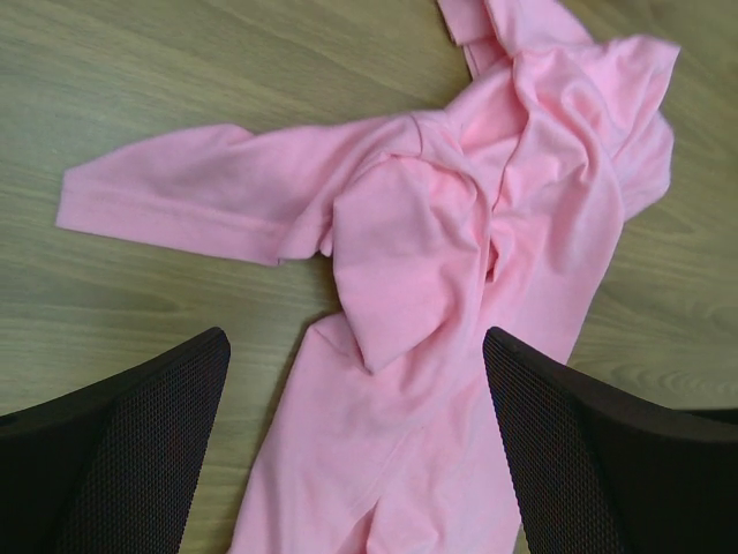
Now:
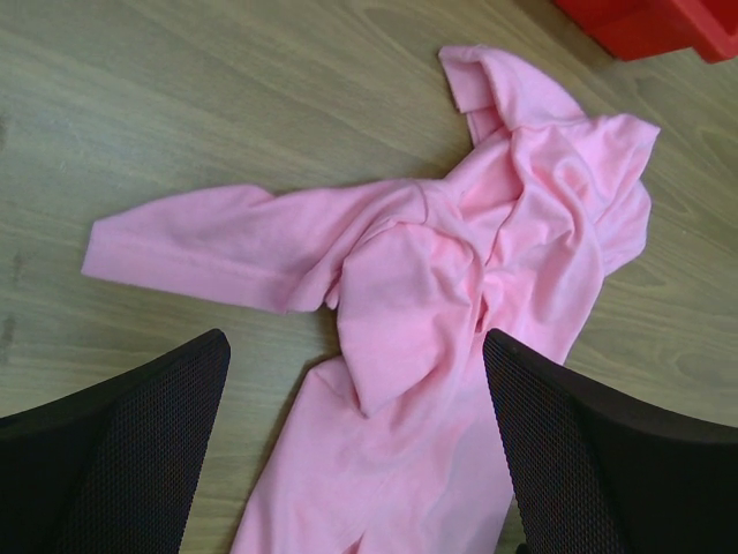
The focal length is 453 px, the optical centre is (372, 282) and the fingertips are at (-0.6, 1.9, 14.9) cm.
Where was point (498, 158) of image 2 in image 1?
[500, 88]
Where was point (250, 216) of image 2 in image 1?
[230, 156]
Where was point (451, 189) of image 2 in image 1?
[448, 119]
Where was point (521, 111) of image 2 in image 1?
[522, 34]
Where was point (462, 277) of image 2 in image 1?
[467, 218]
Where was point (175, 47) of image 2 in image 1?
out of view
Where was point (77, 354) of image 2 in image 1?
[59, 314]
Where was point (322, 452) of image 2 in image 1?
[327, 416]
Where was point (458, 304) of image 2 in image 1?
[465, 249]
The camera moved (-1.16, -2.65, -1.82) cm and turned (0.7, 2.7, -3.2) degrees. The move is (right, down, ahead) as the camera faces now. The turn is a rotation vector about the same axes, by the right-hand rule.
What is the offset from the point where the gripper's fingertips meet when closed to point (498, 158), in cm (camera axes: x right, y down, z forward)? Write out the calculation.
Match in image 1: (500, 88)
Lens distortion: small
Without the rotation = (500, 88) rotated by (-0.7, -2.7, 3.2) degrees = (487, 104)
Shift in y = 104 - 158 = -54 px
Pixels from centre = 104 - 282 = -178 px
Depth = (focal length * move down - pixels from centre * move ahead) / shift = (453 * (-2.65) - (-178) * (-1.82)) / (-54) = (-1200.45 - 323.96) / (-54) = -1524.41 / (-54) = 28.2 cm
Right of the camera = (x - centre x) * depth / focal length = (498 - 372) * 28.2 / 453 = 7.8 cm
Down from the camera = (y - centre y) * depth / focal length = (158 - 282) * 28.2 / 453 = -7.7 cm
From the fingertips = (right, down, depth) - fingertips = (7.8, -7.7, 28.2) - (-0.6, 1.9, 14.9) = (8.4, -9.6, 13.3) cm
Between the fingers? no
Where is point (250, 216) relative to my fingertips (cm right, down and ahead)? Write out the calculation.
Match in image 1: (230, 156)
Lens distortion: small
Without the rotation = (230, 156) rotated by (-0.7, -2.7, 3.2) degrees = (214, 152)
Shift in y = 152 - 216 = -64 px
Pixels from centre = 152 - 282 = -130 px
Depth = (focal length * move down - pixels from centre * move ahead) / shift = (453 * (-2.65) - (-130) * (-1.82)) / (-64) = (-1200.45 - 236.6) / (-64) = -1437.05 / (-64) = 22.5 cm
Right of the camera = (x - centre x) * depth / focal length = (250 - 372) * 22.5 / 453 = -6.1 cm
Down from the camera = (y - centre y) * depth / focal length = (216 - 282) * 22.5 / 453 = -3.3 cm
From the fingertips = (right, down, depth) - fingertips = (-6.1, -3.3, 22.5) - (-0.6, 1.9, 14.9) = (-5.5, -5.2, 7.6) cm
Between the fingers? no
